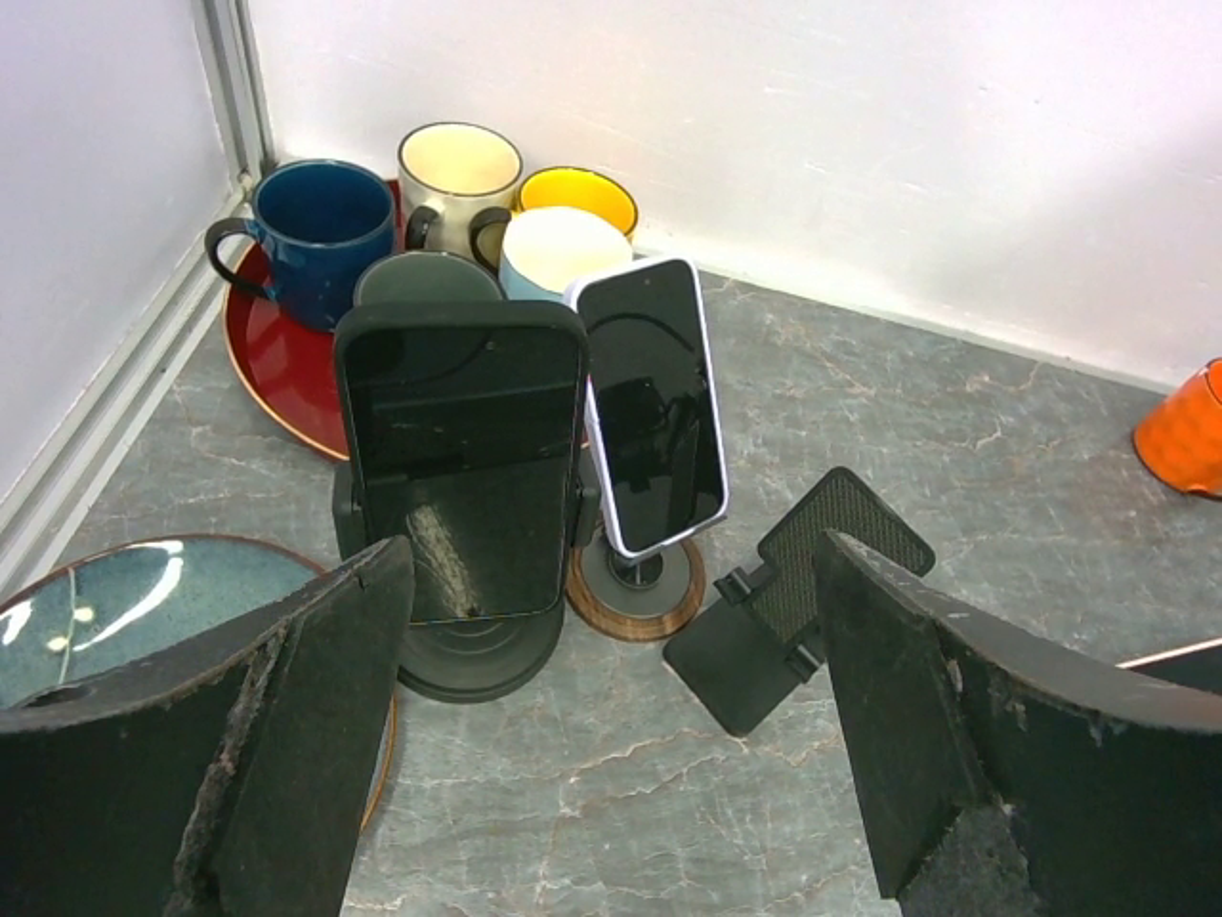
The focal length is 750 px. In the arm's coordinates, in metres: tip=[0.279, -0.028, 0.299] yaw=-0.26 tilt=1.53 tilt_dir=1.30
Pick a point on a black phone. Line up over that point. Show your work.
Black phone: at (461, 392)
Spot straight below the gripper: (494, 841)
Error right in the picture ≈ -0.038 m
Error up in the picture ≈ 0.079 m
Picture right, in the arm's axes = (cos(yaw), sin(yaw)) = (cos(-0.26), sin(-0.26)) = (0.966, -0.257)
Picture up, in the arm's axes = (-sin(yaw), cos(yaw)) = (0.257, 0.966)
Move = error right × picture right + error up × picture up = -0.038 × (0.966, -0.257) + 0.079 × (0.257, 0.966) = (-0.016, 0.086) m
New position = tip + move = (0.279, -0.028) + (-0.016, 0.086) = (0.263, 0.058) m
Distance to move = √((-0.016)² + 0.086²) = 0.087 m
Already lined up (within 0.02 m)? 0.087 ≥ 0.02, so no
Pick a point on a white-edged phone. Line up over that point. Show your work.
White-edged phone: at (652, 402)
Spot straight below the gripper: (494, 841)
Error right in the picture ≈ 0.050 m
Error up in the picture ≈ 0.181 m
Picture right, in the arm's axes = (cos(yaw), sin(yaw)) = (cos(-0.26), sin(-0.26)) = (0.966, -0.257)
Picture up, in the arm's axes = (-sin(yaw), cos(yaw)) = (0.257, 0.966)
Move = error right × picture right + error up × picture up = 0.050 × (0.966, -0.257) + 0.181 × (0.257, 0.966) = (0.095, 0.162) m
New position = tip + move = (0.279, -0.028) + (0.095, 0.162) = (0.374, 0.134) m
Distance to move = √(0.095² + 0.162²) = 0.188 m
Already lined up (within 0.02 m)? 0.188 ≥ 0.02, so no
